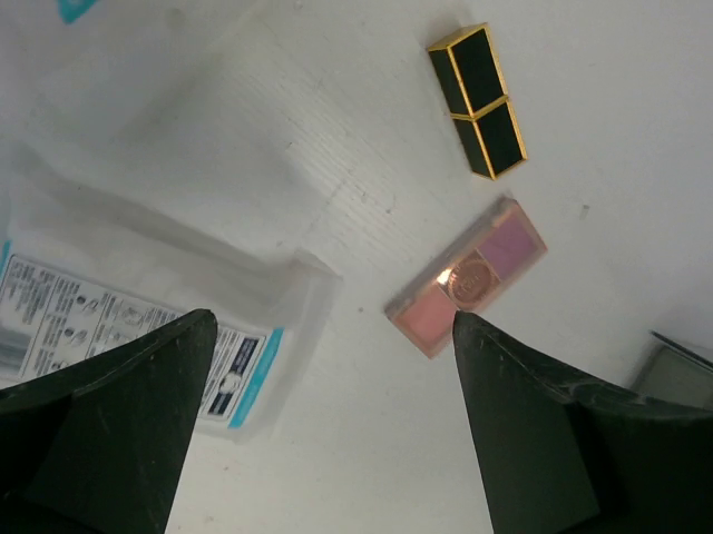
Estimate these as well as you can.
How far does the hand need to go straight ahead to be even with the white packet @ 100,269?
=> Approx. 1.6 in.
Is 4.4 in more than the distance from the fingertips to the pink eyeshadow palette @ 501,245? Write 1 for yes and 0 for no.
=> 0
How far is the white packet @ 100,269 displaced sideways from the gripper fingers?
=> Left 4.1 in.
